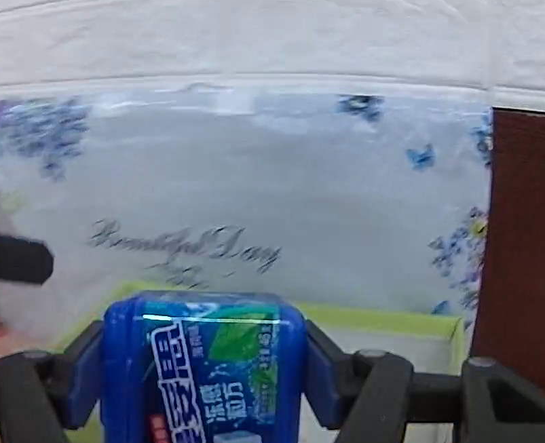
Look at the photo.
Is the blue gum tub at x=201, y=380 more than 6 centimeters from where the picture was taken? yes
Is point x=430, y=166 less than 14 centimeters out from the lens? no
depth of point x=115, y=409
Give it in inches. Point x=115, y=409 is at a depth of 4.5 inches.
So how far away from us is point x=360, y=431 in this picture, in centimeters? Relative to the camera, point x=360, y=431 sits at a depth of 7.1 centimeters.
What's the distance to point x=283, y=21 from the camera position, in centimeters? The depth of point x=283, y=21 is 35.7 centimeters.
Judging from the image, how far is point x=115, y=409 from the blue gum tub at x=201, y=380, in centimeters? In the real scene, point x=115, y=409 and the blue gum tub at x=201, y=380 are separated by 2.3 centimeters, point to point.
